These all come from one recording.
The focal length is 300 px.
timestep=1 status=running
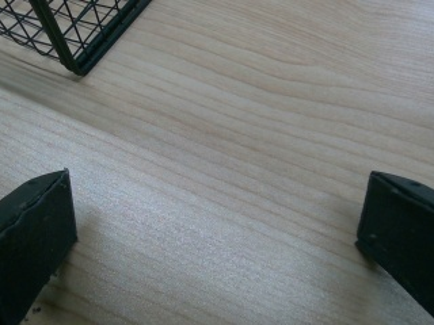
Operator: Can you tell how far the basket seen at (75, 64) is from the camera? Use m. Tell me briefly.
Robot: Around 0.117 meters.
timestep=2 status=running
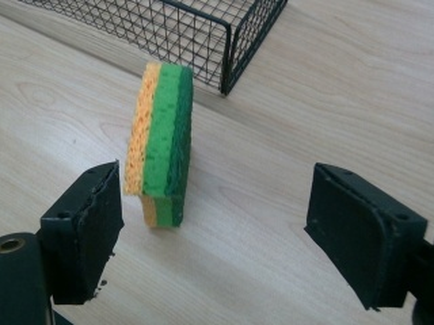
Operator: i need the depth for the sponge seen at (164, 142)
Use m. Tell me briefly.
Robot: Roughly 0.137 meters from the viewpoint.
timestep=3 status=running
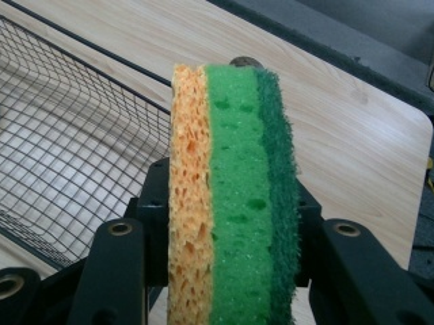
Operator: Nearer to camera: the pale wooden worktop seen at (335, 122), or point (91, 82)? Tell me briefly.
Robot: The nearer one is point (91, 82).
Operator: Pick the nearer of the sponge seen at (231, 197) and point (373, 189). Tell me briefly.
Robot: The closer one is the sponge seen at (231, 197).
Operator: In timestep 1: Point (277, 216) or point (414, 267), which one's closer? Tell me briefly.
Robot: point (414, 267)
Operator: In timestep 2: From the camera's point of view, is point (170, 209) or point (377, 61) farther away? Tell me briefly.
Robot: Point (377, 61) is deeper.
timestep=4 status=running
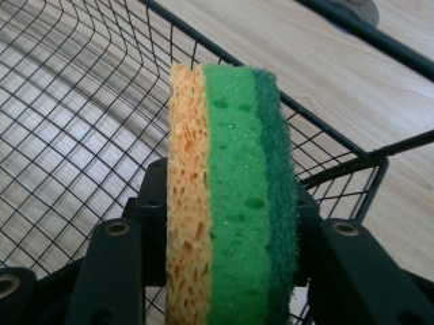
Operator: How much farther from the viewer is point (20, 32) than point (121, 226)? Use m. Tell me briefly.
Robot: About 0.109 meters further away.
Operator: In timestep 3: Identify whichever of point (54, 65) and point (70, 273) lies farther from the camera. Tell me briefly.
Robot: It's point (54, 65).
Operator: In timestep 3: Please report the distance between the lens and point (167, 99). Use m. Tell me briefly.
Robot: Maybe 0.338 meters.
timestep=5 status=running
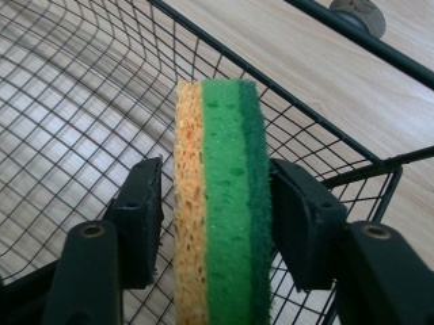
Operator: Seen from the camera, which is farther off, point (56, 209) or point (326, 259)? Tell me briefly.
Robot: It would be point (56, 209).
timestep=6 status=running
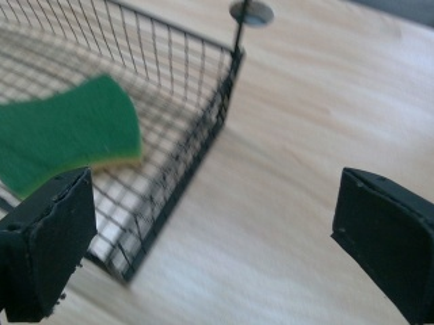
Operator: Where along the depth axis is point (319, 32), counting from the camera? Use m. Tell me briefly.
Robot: It's about 0.326 meters away.
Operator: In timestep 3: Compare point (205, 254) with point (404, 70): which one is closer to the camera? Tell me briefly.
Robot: Looks like point (205, 254).
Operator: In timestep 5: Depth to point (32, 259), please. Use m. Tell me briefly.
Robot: Around 0.152 meters.
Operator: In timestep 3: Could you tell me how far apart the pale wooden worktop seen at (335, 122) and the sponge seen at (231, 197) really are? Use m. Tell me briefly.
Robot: ~0.352 meters
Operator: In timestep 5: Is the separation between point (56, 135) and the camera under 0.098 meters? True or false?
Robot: false
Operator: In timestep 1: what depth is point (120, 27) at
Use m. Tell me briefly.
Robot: 0.135 meters from the camera.
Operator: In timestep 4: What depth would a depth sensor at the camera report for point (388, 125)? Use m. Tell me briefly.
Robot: About 0.219 meters.
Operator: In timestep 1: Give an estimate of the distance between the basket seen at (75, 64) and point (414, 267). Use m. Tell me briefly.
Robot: Around 0.131 meters, point to point.
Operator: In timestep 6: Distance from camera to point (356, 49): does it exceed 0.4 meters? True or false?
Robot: false
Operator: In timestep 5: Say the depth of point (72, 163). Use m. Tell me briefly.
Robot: Approximately 0.171 meters.
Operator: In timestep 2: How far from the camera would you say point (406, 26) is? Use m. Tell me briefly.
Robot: Depth: 0.316 meters.
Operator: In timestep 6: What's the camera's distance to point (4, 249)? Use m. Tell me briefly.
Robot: About 0.058 meters.
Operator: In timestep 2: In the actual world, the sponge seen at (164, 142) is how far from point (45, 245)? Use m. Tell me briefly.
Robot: Somewhere around 0.081 meters.
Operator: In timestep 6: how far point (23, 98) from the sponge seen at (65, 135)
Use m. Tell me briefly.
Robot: Roughly 0.082 meters.
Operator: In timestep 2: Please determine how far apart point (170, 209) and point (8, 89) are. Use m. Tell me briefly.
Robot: Roughly 0.212 meters in a straight line.
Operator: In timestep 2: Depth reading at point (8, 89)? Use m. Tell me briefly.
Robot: Estimated at 0.262 meters.
